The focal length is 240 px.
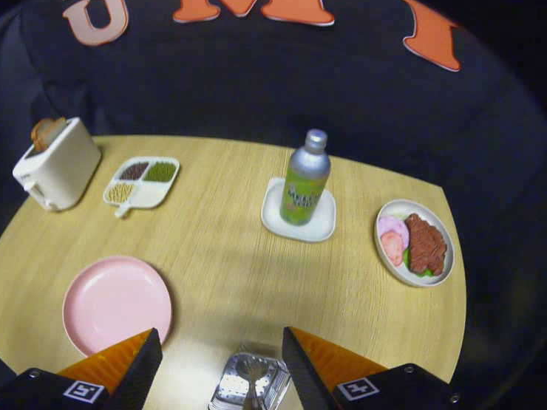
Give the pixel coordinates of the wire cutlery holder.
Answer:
[229,388]

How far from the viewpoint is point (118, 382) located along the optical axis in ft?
0.188

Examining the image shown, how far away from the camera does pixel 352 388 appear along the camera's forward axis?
0.206ft

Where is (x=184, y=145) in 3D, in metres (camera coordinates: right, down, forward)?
(-0.216, -0.178, 0.570)

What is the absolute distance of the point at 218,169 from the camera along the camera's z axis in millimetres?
515

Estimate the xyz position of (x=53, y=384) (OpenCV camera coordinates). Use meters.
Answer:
(-0.079, 0.076, 0.034)

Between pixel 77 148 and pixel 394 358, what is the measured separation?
786 mm

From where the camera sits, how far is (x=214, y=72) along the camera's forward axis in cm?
50.9

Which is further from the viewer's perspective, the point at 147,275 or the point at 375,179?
the point at 375,179

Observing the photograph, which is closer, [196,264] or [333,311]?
[333,311]

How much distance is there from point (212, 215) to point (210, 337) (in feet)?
0.803

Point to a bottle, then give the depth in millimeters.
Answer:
(305, 177), 327 millimeters

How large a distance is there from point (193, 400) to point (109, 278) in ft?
0.869

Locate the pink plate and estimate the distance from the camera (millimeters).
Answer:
(117, 305), 291 millimeters

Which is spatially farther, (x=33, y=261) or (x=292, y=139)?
(x=292, y=139)

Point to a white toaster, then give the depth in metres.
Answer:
[59, 164], 0.344 metres

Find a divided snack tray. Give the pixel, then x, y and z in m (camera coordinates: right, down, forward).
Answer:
(141,181), at (-0.273, -0.065, 0.456)

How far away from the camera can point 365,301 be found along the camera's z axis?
34.5 cm

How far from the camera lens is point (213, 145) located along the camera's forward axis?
57.3cm

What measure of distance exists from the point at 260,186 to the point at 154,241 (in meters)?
0.241

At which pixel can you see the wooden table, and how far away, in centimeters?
[216,270], 36.2 centimeters

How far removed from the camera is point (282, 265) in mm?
379

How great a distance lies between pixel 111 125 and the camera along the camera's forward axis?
2.380ft
